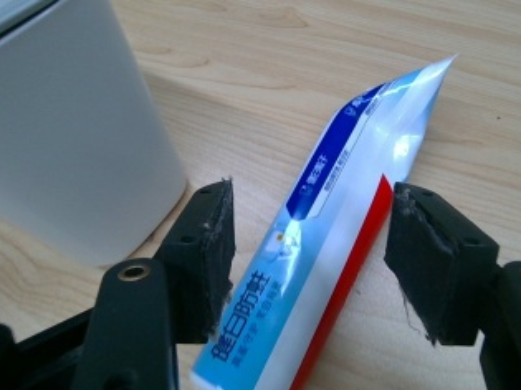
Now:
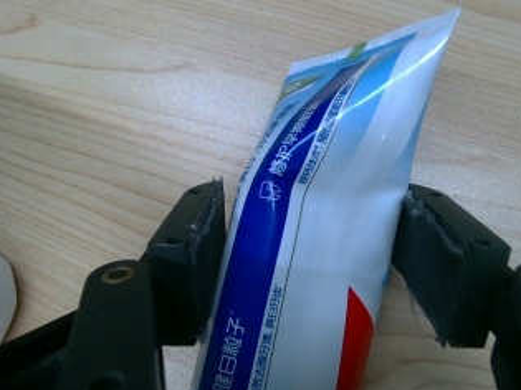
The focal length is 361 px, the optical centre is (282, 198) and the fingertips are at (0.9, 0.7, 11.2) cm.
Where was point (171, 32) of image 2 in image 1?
[285, 71]
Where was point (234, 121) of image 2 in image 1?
[319, 114]
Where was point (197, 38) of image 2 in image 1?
[300, 75]
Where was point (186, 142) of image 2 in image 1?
[290, 122]
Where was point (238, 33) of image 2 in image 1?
[325, 74]
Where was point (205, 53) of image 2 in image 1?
[305, 82]
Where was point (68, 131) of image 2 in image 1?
[222, 112]
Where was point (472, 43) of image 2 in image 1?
[461, 86]
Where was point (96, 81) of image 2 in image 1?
[241, 91]
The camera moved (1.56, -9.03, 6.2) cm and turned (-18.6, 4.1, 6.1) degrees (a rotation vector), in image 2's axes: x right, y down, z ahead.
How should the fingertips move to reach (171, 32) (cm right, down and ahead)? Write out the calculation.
In image 1: (285, 71)
Lens distortion: small
With the camera's turn undone = (285, 71) rotated by (18.6, -4.1, -6.1) degrees = (234, -82)
Disparity in y = -82 - 32 = -114 px
Pixels from centre = -82 - 198 = -280 px
Depth = (focal length × move down - pixels from centre × move ahead) / disparity = (361 × (-9.03) - (-280) × 6.2) / (-114) = (-3259.83 - (-1736)) / (-114) = -1523.83 / (-114) = 13.4 cm
Right of the camera = (x - centre x) × depth / focal length = (171 - 282) × 13.4 / 361 = -4.1 cm
Down from the camera = (y - centre y) × depth / focal length = (32 - 198) × 13.4 / 361 = -6.2 cm
From the fingertips = (right, down, depth) - fingertips = (-4.1, -6.2, 13.4) - (0.9, 0.7, 11.2) = (-5.0, -6.9, 2.2) cm
Would the fingertips close on that exact spot? no
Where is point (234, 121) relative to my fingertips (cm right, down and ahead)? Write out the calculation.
In image 1: (319, 114)
Lens distortion: small
With the camera's turn undone = (319, 114) rotated by (18.6, -4.1, -6.1) degrees = (279, -27)
Disparity in y = -27 - 121 = -148 px
Pixels from centre = -27 - 198 = -225 px
Depth = (focal length × move down - pixels from centre × move ahead) / disparity = (361 × (-9.03) - (-225) × 6.2) / (-148) = (-3259.83 - (-1395)) / (-148) = -1864.83 / (-148) = 12.6 cm
Right of the camera = (x - centre x) × depth / focal length = (234 - 282) × 12.6 / 361 = -1.7 cm
Down from the camera = (y - centre y) × depth / focal length = (121 - 198) × 12.6 / 361 = -2.7 cm
From the fingertips = (right, down, depth) - fingertips = (-1.7, -2.7, 12.6) - (0.9, 0.7, 11.2) = (-2.6, -3.4, 1.4) cm
Would the fingertips close on that exact spot? no
